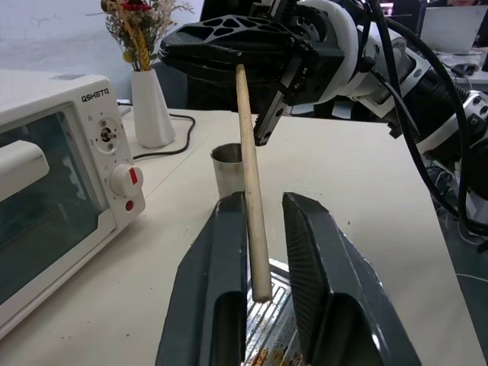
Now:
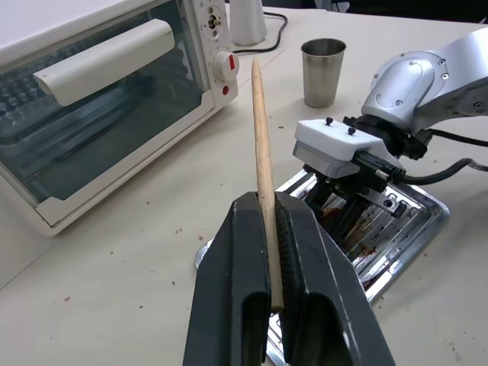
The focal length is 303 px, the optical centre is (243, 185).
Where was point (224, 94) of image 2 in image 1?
[128, 210]
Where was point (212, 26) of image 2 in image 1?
[106, 139]
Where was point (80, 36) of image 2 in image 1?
out of view
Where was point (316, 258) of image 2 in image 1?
on the gripper
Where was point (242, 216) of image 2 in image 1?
on the gripper
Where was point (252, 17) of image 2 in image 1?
[158, 120]
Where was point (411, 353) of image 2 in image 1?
out of view
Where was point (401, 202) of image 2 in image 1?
hidden
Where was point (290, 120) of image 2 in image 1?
hidden
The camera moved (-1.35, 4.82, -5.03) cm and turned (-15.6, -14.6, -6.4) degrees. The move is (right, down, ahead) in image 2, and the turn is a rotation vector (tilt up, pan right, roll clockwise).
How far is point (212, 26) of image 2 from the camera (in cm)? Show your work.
Same point in image 1: (106, 139)
Lens distortion: small
Corrected for the turn = (106, 139) rotated by (15.6, 14.6, 6.4) degrees = (194, 44)
Shift in x = 194 - 212 = -18 px
Pixels from centre = 194 - 243 = -49 px
Depth = (focal length × move right - pixels from centre × move ahead) / shift = (303 × (-1.35) - (-49) × (-5.03)) / (-18) = (-409.05 - 246.47) / (-18) = -655.52 / (-18) = 36.4 cm
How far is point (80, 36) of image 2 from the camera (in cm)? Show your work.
Same point in image 1: out of view, so can't triangulate
Estimated depth ≈ 25.3 cm
